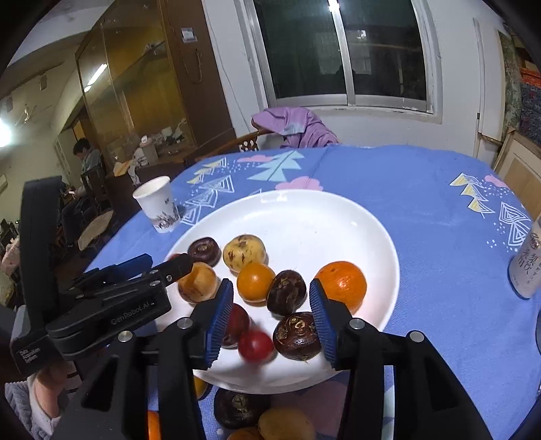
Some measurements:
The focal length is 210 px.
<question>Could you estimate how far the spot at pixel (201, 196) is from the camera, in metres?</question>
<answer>0.421 m</answer>
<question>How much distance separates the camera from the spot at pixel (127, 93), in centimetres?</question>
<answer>101.7 cm</answer>
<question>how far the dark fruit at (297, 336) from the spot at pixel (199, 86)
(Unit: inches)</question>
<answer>51.1 in</answer>
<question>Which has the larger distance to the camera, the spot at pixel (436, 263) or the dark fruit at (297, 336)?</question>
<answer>The spot at pixel (436, 263)</answer>
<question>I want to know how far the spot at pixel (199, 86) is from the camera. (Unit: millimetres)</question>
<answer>993 mm</answer>
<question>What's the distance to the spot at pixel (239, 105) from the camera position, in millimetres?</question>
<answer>1267 mm</answer>
